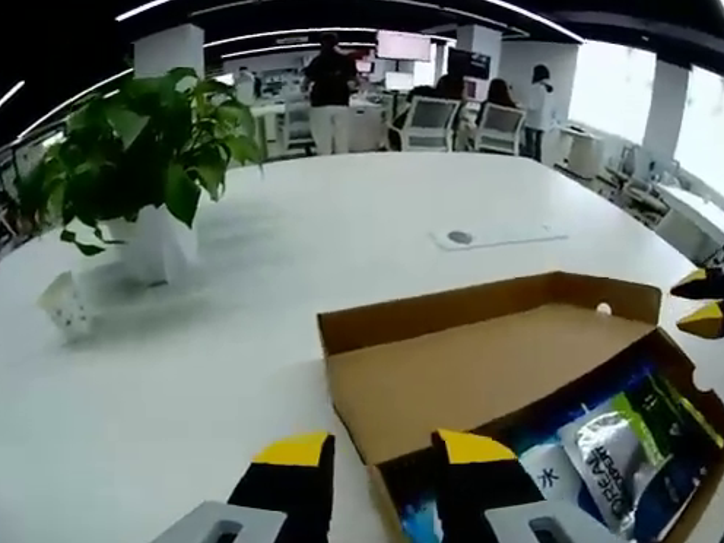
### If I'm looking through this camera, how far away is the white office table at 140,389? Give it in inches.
9.9 in

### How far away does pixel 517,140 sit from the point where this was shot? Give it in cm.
281.8 cm

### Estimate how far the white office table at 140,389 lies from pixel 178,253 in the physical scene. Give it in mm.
213 mm

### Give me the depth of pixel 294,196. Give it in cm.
64.2 cm

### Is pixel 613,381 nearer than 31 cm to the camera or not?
Yes

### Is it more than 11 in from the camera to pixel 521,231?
Yes

